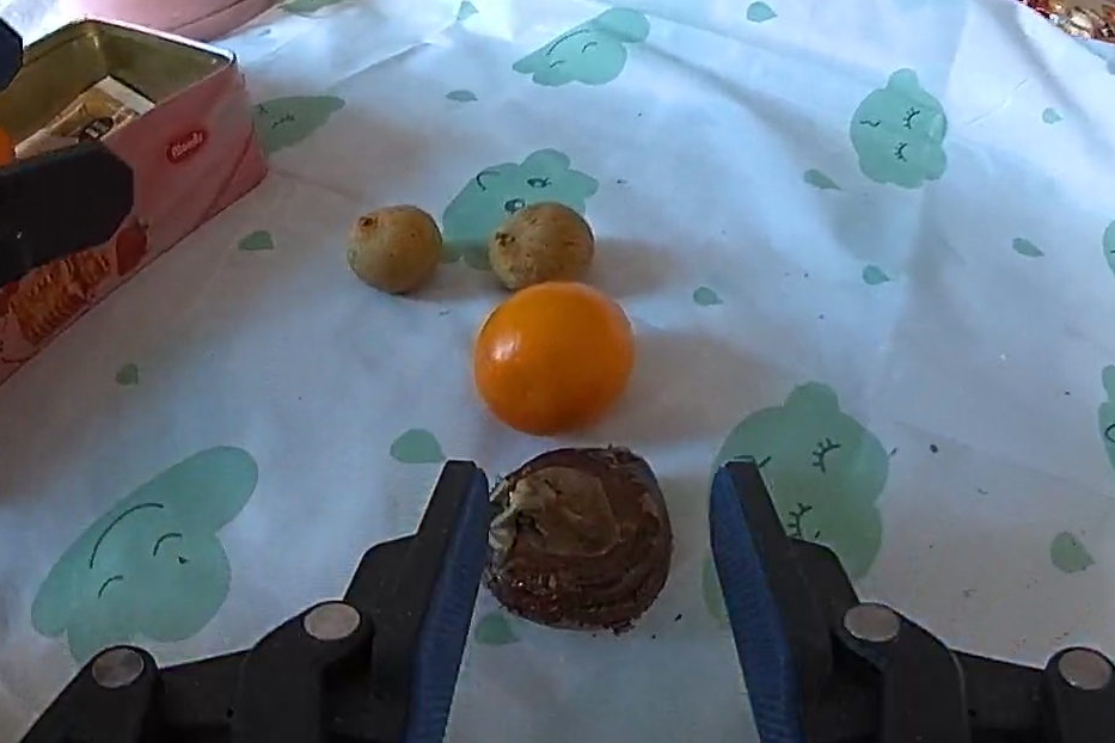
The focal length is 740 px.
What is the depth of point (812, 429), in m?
0.18
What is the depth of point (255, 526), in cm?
14.6
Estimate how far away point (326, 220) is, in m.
0.23
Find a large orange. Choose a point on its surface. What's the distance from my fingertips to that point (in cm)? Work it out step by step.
Where the fingertips would meet: at (600, 494), depth ~ 12.9 cm
Large orange: at (556, 345), depth ~ 15.8 cm
Forward = object depth - fingertip depth = 15.8 - 12.9 = 2.9 cm
Right of the fingertips ~ -0.9 cm
Down from the fingertips ~ -2.5 cm
Straight-line distance = sqrt(forward**2 + right**2 + down**2) = sqrt(2.9**2 + (-0.9)**2 + (-2.5)**2) = 3.9 cm
